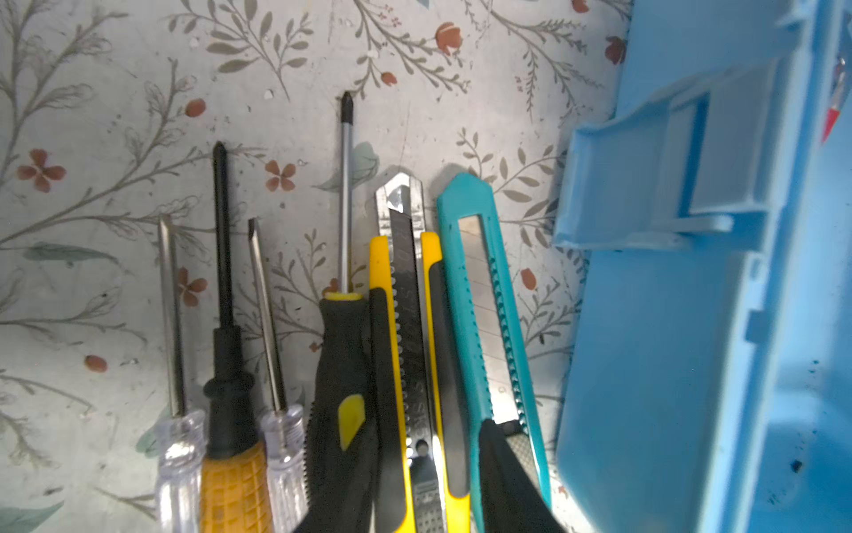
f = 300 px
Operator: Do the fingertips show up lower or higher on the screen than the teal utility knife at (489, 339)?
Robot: lower
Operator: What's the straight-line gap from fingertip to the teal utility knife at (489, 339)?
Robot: 2.0in
